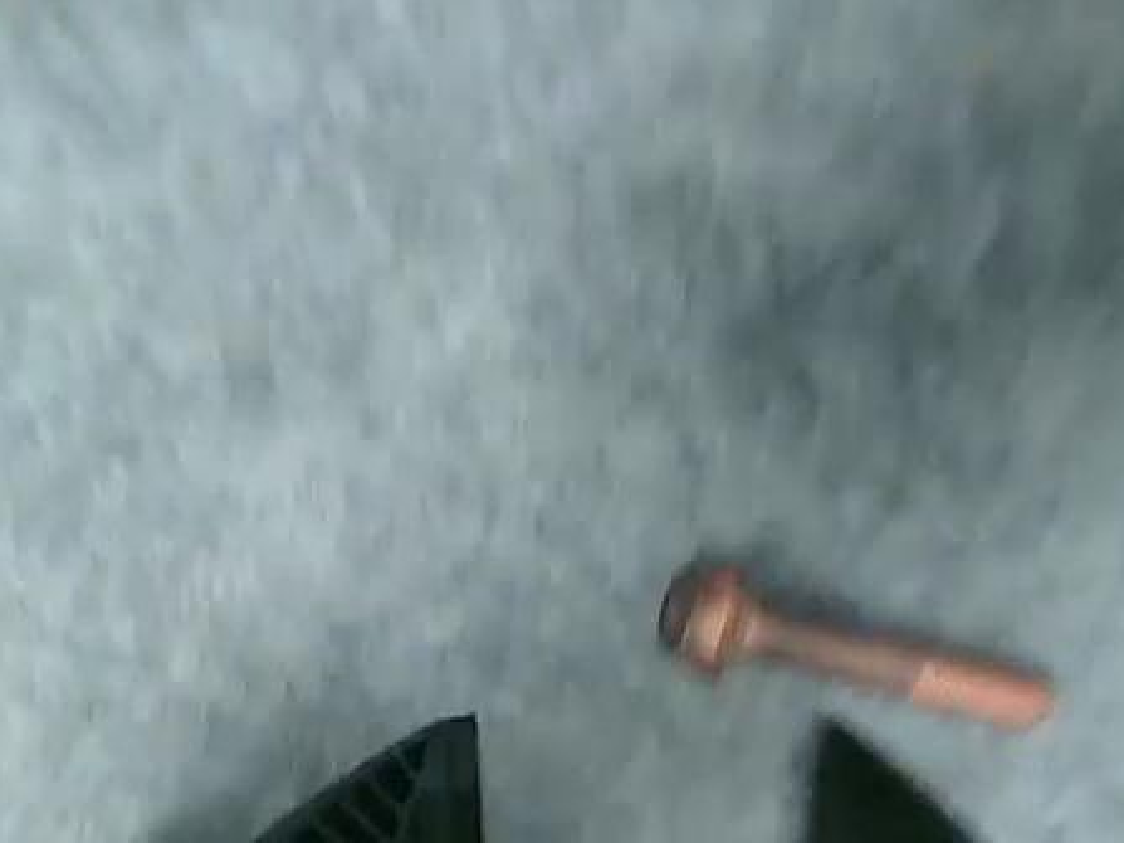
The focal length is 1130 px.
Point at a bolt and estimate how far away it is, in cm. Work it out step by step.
Position in the image: (853, 655)
Edge pixels: (661, 603), (1025, 729)
Size in pixels = √((1025 − 661)² + (729 − 603)²) = 385 px
Real size ≈ 7.2 cm
Distance = focal length × real size ÷ size in pixels = 1130 × 7.2 ÷ 385 = 21.1 cm
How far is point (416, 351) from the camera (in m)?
0.181
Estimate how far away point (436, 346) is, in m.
0.181
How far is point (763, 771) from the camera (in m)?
0.216
